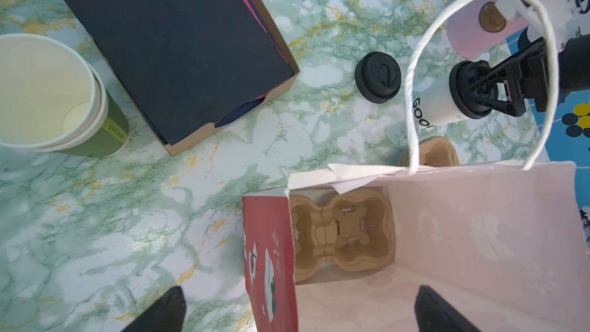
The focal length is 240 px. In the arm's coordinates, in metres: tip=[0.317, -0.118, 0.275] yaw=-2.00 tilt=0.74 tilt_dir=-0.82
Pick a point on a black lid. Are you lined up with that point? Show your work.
Black lid: at (376, 73)
Going straight down, the gripper lands at: (281, 285)
Error right in the image: about 0.232 m
Error up in the image: about 0.269 m
Image right, in the arm's axes = (cos(yaw), sin(yaw)) = (cos(-2.00), sin(-2.00)) = (-0.416, -0.909)
Image up, in the arm's axes = (-sin(yaw), cos(yaw)) = (0.909, -0.416)
Move = error right * image right + error up * image up = 0.232 * (-0.416, -0.909) + 0.269 * (0.909, -0.416) = (0.148, -0.323) m
Goal = tip + move = (0.317, -0.118) + (0.148, -0.323) = (0.465, -0.441) m
Length of the move = sqrt(0.148^2 + (-0.323)^2) = 0.355 m
Lined up (within 0.02 m)? 0.355 >= 0.02, so no
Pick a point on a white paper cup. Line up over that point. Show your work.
White paper cup: at (23, 87)
Going straight down, the gripper lands at: (281, 285)
Error right in the image: about -0.196 m
Error up in the image: about 0.133 m
Image right, in the arm's axes = (cos(yaw), sin(yaw)) = (cos(-2.00), sin(-2.00)) = (-0.416, -0.909)
Image up, in the arm's axes = (-sin(yaw), cos(yaw)) = (0.909, -0.416)
Move = error right * image right + error up * image up = -0.196 * (-0.416, -0.909) + 0.133 * (0.909, -0.416) = (0.202, 0.123) m
Goal = tip + move = (0.317, -0.118) + (0.202, 0.123) = (0.519, 0.005) m
Length of the move = sqrt(0.202^2 + 0.123^2) = 0.237 m
Lined up before the move (within 0.02 m)? 0.237 >= 0.02, so no
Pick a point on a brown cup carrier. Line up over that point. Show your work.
Brown cup carrier: at (344, 232)
Going straight down, the gripper lands at: (281, 285)
Error right in the image: about 0.166 m
Error up in the image: about 0.008 m
Image right, in the arm's axes = (cos(yaw), sin(yaw)) = (cos(-2.00), sin(-2.00)) = (-0.416, -0.909)
Image up, in the arm's axes = (-sin(yaw), cos(yaw)) = (0.909, -0.416)
Move = error right * image right + error up * image up = 0.166 * (-0.416, -0.909) + 0.008 * (0.909, -0.416) = (-0.062, -0.154) m
Goal = tip + move = (0.317, -0.118) + (-0.062, -0.154) = (0.255, -0.272) m
Length of the move = sqrt((-0.062)^2 + (-0.154)^2) = 0.166 m
Lined up before the move (within 0.02 m)? 0.166 >= 0.02, so no
